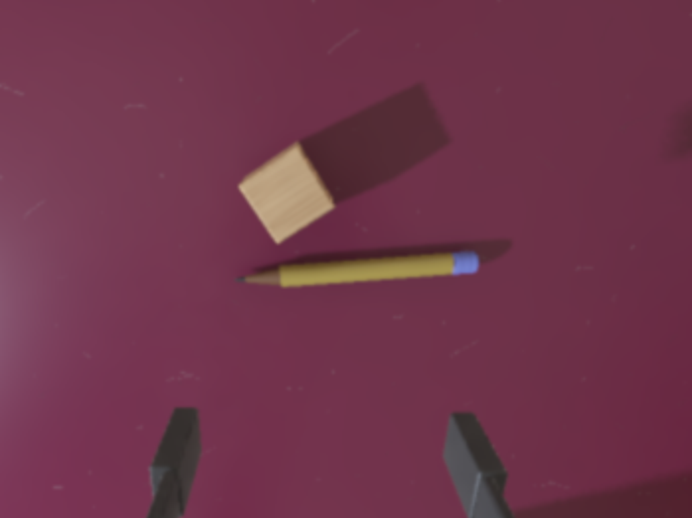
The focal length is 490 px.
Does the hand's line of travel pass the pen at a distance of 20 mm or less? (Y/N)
N
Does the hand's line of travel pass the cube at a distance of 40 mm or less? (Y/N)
N
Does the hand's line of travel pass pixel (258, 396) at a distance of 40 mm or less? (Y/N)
N
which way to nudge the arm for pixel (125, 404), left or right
I'm going with left.
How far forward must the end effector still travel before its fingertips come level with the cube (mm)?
Estimated 78 mm.
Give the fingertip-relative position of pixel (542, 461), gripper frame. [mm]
You'd move 144 mm to the right, 102 mm down and 109 mm forward.
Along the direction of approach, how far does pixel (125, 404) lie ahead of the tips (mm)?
108 mm or so.
